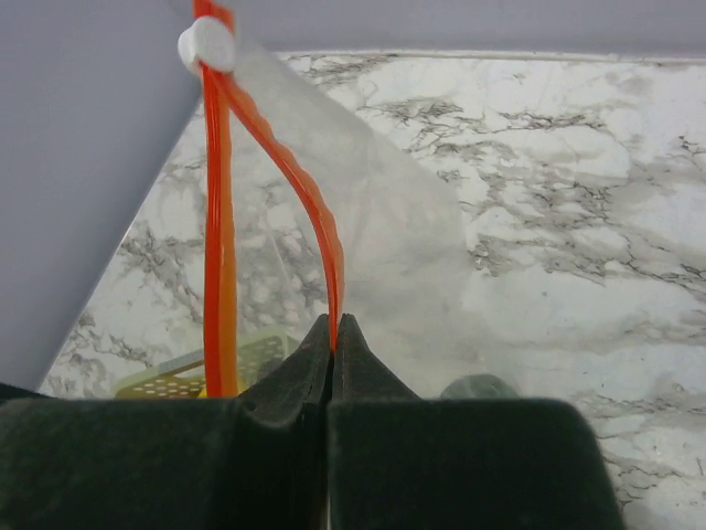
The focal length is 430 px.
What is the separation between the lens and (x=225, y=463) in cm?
3.5

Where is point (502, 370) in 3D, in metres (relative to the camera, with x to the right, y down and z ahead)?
(0.124, 0.087, 0.366)

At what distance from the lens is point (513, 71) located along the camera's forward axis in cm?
47.1

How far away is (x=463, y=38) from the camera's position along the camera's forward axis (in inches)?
19.73

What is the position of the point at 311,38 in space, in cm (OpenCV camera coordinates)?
(-6.3, -32.5, 61.1)

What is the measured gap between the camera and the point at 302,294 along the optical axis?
461 millimetres

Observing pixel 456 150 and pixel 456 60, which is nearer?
pixel 456 150

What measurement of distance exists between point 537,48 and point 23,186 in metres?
0.669

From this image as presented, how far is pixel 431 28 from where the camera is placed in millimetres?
508

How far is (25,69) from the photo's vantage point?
1.800ft

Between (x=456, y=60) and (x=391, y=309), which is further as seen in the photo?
(x=456, y=60)

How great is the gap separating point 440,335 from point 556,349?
98 mm

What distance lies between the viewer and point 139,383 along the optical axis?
0.423m

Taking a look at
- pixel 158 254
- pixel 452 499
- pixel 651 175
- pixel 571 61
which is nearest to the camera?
pixel 452 499

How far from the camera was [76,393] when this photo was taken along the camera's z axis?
57.0 cm

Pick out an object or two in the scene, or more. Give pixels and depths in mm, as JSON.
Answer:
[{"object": "white slider", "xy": [207, 44], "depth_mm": 121}]

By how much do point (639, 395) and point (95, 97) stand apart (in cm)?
74.7

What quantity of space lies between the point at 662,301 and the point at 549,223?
10.9cm
